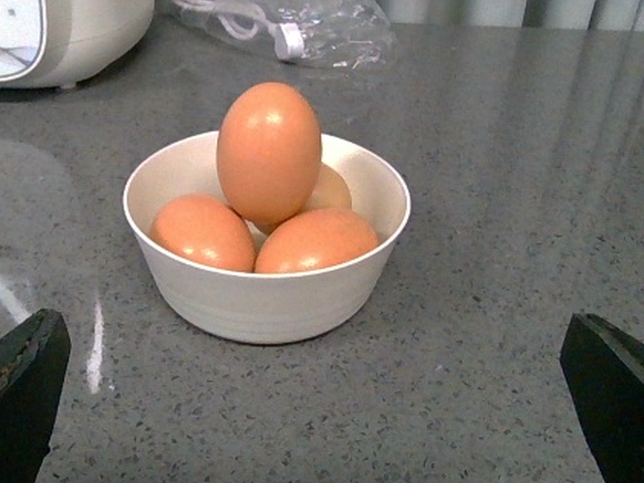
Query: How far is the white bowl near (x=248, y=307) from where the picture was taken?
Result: approximately 21.8 centimeters
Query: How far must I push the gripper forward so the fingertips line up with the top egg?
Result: approximately 13.4 centimeters
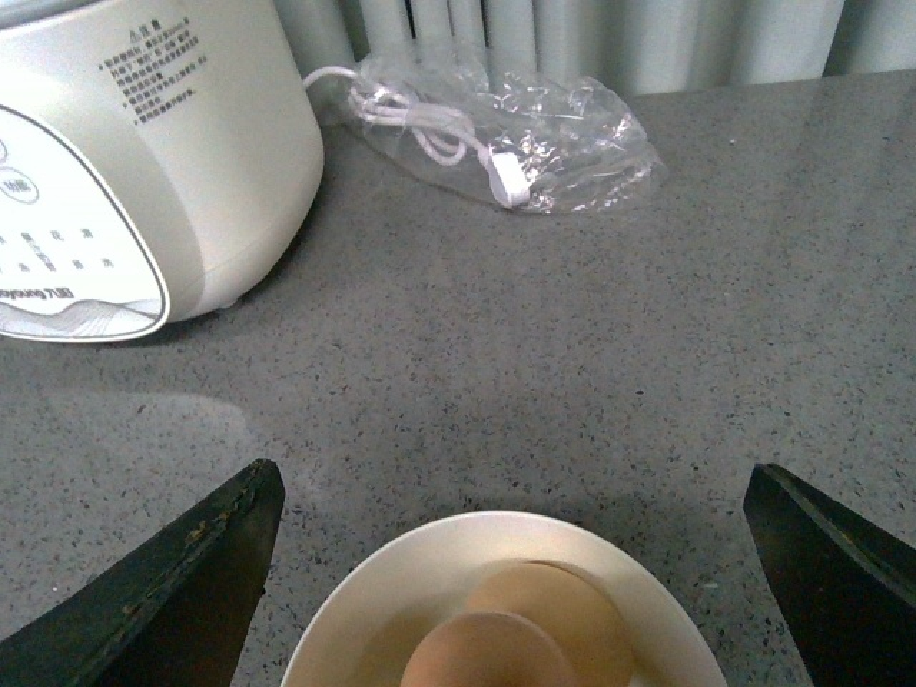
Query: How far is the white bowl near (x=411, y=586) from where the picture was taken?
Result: approximately 17.9 centimeters
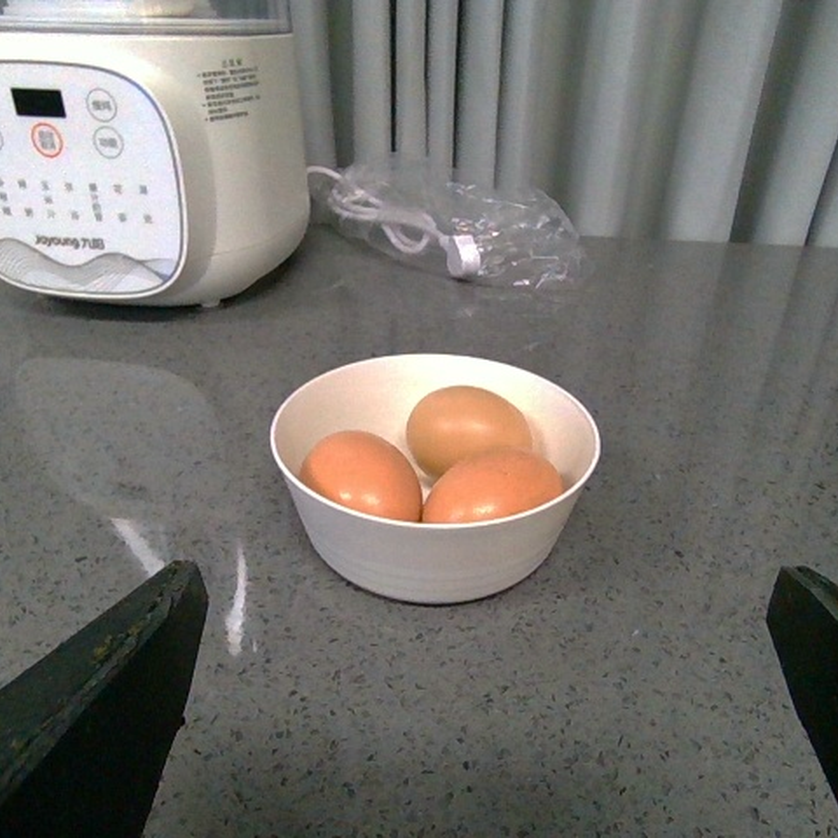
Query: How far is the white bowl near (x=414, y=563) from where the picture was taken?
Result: approximately 21.8 centimeters
